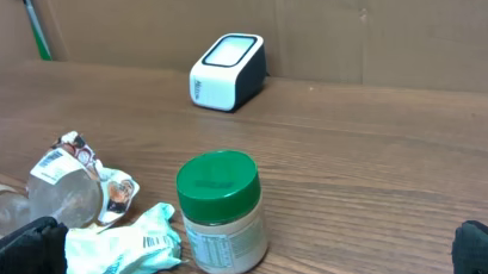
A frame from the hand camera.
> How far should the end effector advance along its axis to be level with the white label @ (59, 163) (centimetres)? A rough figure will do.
27 cm.
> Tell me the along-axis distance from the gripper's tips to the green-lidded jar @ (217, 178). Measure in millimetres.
178 mm.
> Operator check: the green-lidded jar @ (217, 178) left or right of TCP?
Left.
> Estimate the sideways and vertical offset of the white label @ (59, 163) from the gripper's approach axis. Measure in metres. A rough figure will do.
0.22 m left and 0.16 m down.
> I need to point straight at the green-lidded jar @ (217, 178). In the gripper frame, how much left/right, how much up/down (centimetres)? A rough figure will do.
4 cm left and 11 cm down.
